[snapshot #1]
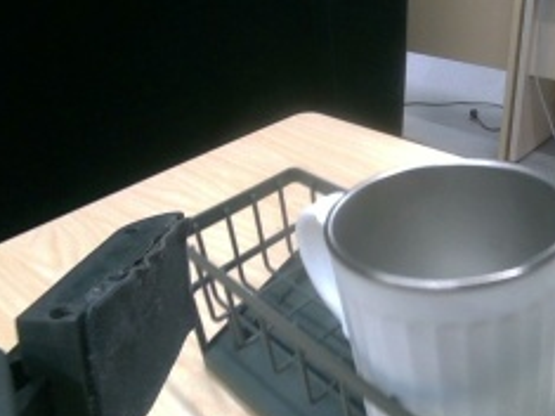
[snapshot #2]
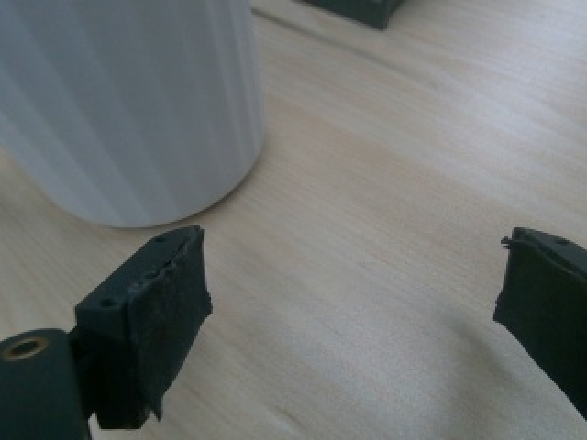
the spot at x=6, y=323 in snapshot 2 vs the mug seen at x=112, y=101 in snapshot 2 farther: The spot at x=6, y=323 in snapshot 2.
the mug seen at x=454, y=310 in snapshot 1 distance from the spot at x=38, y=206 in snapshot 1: 985 mm.
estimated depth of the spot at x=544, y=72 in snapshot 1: 1480 mm.
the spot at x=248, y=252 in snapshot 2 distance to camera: 130 mm.
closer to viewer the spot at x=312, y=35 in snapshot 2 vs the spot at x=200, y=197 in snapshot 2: The spot at x=200, y=197 in snapshot 2.
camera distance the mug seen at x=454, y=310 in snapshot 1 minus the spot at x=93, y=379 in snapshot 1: 76 mm.
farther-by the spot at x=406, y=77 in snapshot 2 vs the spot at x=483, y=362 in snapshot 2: 71 mm.
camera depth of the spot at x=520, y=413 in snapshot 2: 98 mm.
